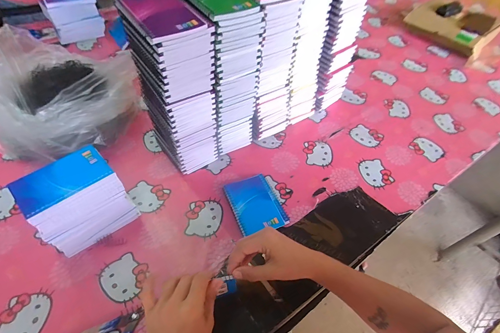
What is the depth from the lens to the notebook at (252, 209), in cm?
52.6
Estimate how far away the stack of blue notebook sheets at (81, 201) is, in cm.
44.5
